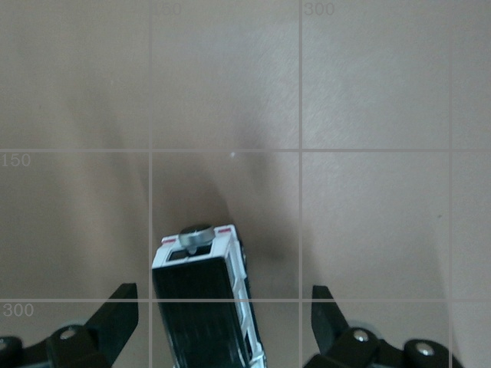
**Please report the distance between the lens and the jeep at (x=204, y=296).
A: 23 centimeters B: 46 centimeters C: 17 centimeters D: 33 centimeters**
C

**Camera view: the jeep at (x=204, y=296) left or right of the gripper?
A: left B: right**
A

